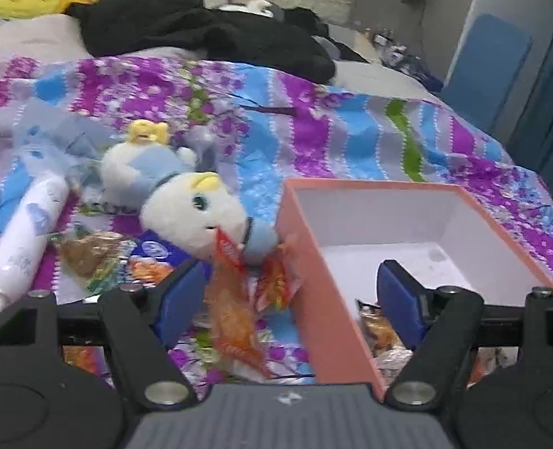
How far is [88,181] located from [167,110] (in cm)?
20.1

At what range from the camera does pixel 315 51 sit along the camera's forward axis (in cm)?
104.0

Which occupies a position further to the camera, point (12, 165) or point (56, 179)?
point (12, 165)

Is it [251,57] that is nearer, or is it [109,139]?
[109,139]

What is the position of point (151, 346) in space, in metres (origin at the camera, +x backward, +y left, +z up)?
(-0.078, 0.024, -0.024)

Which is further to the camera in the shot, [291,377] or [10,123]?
[10,123]

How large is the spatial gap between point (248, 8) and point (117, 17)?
72.7 centimetres

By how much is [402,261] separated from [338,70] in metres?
0.72

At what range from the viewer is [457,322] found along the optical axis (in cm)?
8.6

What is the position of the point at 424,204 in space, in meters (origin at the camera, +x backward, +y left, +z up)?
(-0.641, -0.235, 0.029)

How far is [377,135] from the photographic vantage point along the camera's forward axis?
85.5 centimetres

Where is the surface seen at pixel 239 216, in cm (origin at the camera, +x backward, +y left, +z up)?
(-52.1, 4.6, 1.0)

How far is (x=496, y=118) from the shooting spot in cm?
167.2

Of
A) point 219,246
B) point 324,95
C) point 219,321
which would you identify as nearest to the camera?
point 219,321

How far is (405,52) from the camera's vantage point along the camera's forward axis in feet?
6.77

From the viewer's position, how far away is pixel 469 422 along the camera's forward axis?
2.08 inches

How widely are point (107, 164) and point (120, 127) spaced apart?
0.15 meters

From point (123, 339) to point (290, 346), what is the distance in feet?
1.36

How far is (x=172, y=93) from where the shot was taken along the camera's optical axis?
0.71 metres

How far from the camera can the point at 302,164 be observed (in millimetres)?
806

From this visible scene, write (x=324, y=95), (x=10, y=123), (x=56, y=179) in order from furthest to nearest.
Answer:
(x=324, y=95) → (x=10, y=123) → (x=56, y=179)

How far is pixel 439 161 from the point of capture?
90.6cm

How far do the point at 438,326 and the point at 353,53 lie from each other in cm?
158.3
